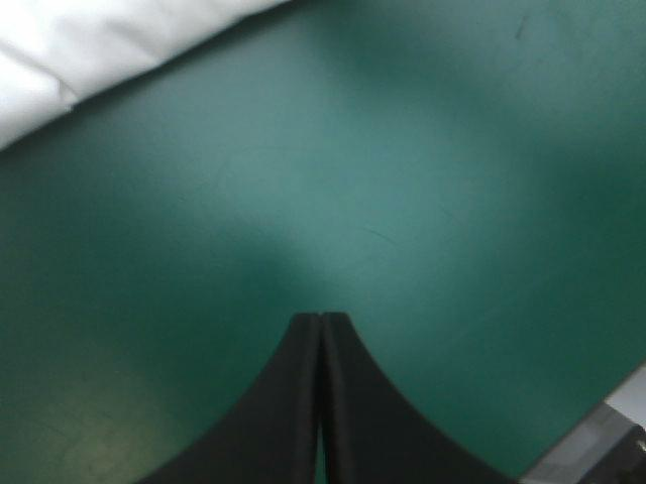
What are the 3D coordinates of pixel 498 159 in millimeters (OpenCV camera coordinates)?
(118, -38, 330)

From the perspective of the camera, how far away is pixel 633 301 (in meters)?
0.336

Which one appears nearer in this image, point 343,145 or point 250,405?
point 250,405

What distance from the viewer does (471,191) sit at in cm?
32.8

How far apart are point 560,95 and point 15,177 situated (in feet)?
1.142

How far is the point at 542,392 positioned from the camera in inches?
12.83

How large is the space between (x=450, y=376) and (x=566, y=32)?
24.1cm

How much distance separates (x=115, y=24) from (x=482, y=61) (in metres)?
0.232

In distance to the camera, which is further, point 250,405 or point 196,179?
point 196,179

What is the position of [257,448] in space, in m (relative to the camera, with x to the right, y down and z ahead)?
(-0.008, 0.030, 0.066)

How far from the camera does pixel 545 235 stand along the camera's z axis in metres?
0.331

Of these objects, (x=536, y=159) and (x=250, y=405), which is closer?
(x=250, y=405)

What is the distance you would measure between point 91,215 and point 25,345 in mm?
84

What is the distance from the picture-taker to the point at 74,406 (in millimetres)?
295

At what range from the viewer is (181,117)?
1.020ft

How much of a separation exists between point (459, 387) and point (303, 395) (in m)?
0.269

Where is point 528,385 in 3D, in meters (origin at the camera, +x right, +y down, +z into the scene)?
(0.135, 0.109, 0.325)

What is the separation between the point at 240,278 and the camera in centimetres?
31.0

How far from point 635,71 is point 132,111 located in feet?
1.091

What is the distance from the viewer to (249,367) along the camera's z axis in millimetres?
307

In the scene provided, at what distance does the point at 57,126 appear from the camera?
304mm
